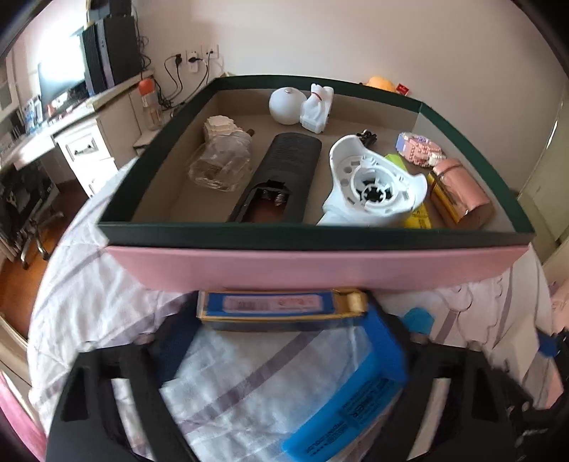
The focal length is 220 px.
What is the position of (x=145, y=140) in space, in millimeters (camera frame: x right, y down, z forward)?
(-613, -431, 804)

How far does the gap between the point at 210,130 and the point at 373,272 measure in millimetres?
175

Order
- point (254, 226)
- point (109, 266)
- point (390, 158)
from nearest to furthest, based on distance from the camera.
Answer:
point (254, 226) → point (109, 266) → point (390, 158)

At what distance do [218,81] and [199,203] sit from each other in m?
0.174

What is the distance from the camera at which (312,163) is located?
169mm

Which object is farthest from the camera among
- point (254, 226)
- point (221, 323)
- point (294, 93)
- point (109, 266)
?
point (294, 93)

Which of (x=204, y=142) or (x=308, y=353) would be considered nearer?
(x=308, y=353)

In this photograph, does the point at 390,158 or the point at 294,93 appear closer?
the point at 390,158

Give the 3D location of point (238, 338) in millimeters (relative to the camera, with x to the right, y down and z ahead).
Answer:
(-21, 53, 101)

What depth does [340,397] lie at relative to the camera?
2.87 inches

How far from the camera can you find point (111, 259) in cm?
12.1

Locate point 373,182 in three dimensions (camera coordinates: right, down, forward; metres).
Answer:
(0.055, -0.030, 0.118)

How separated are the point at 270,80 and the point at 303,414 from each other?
302 mm

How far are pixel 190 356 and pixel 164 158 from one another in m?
0.122

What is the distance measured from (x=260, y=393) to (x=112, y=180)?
23.2 cm

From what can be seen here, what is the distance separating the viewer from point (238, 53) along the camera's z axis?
2.674 feet

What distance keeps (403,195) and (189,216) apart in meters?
0.133

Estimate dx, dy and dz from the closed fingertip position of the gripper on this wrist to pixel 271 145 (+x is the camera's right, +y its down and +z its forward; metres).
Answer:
(-0.007, -0.113, 0.053)

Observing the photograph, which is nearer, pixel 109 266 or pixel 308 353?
pixel 308 353

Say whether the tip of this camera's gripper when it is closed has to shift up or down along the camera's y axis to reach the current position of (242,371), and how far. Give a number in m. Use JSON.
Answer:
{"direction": "down", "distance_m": 0.032}

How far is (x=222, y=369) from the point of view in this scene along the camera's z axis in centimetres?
9.0

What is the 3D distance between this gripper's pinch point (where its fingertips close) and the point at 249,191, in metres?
0.068

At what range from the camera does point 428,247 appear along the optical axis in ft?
0.256

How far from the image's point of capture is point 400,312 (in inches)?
4.28

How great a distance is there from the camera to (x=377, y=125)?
25.3cm

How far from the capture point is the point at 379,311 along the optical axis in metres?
0.089

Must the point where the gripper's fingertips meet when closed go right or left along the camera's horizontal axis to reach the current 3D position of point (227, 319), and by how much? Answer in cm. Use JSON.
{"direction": "left", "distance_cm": 2.3}
